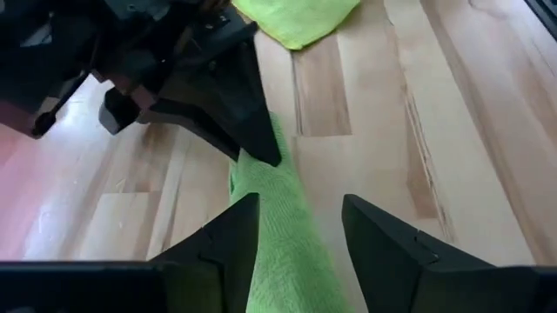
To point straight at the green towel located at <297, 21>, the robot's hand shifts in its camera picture up.
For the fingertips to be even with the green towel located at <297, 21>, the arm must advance 18.9 centimetres.
